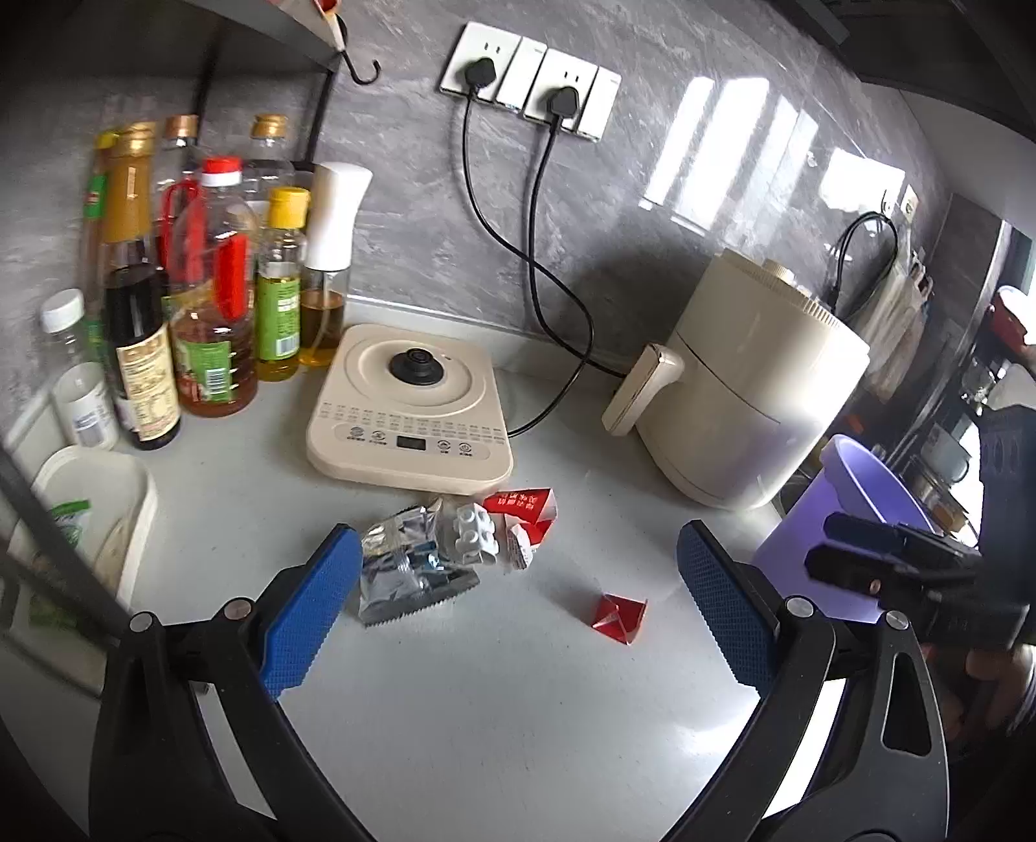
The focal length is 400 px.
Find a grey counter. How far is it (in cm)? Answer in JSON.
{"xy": [486, 700], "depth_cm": 19.1}
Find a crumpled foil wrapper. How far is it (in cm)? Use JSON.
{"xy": [408, 564], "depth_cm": 20.7}
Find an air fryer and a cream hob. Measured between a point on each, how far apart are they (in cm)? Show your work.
Air fryer: pixel (745, 402), depth: about 33.7 cm
Cream hob: pixel (412, 415), depth: about 33.4 cm
Difference across the image: about 30.9 cm
Depth difference = 33.7 - 33.4 = 0.3 cm
Distance = sqrt(difference across the image^2 + depth difference^2) = sqrt(30.9^2 + 0.3^2) = 30.9 cm
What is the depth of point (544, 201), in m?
0.392
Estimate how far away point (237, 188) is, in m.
0.205
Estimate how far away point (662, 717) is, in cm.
20.3
